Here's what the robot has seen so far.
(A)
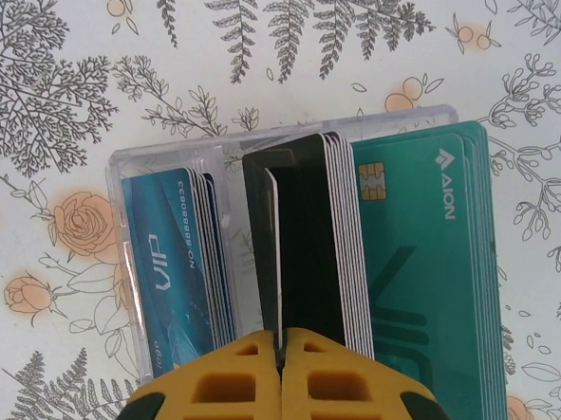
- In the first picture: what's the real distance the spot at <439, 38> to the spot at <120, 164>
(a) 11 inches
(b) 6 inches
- b
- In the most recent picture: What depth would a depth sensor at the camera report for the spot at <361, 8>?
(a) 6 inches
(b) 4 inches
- a
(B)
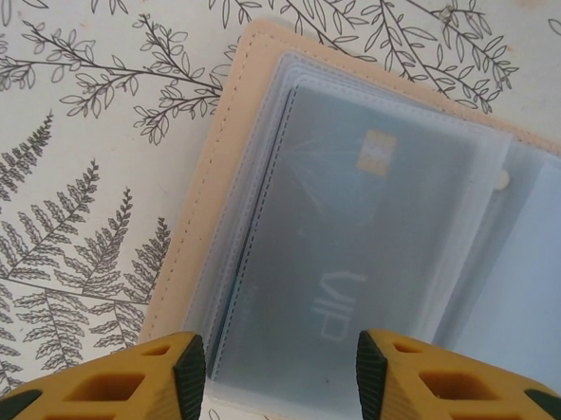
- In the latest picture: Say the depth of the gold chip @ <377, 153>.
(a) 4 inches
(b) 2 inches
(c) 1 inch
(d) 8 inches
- a
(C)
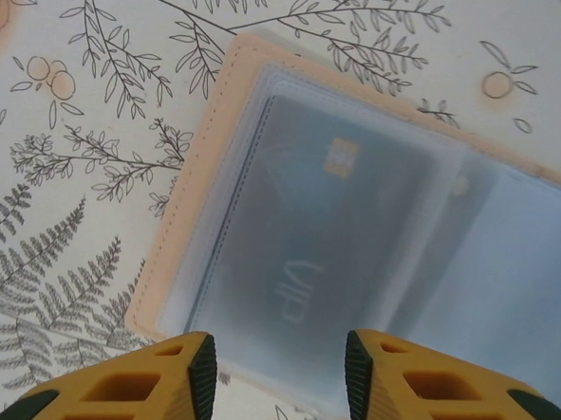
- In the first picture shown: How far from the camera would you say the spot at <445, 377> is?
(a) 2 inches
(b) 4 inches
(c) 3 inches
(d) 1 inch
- b
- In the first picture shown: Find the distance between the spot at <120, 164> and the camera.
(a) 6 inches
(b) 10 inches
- a
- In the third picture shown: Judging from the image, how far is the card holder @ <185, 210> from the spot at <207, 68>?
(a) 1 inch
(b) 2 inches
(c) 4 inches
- b
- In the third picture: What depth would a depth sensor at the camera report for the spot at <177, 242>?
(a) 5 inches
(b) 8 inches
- a
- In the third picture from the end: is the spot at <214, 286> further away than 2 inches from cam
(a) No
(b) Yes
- b
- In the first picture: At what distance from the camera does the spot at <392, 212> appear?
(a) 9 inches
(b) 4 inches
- b
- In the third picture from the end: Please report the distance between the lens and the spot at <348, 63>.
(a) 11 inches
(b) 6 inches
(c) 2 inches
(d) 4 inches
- b
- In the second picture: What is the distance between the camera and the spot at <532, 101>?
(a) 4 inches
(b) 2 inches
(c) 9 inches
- a
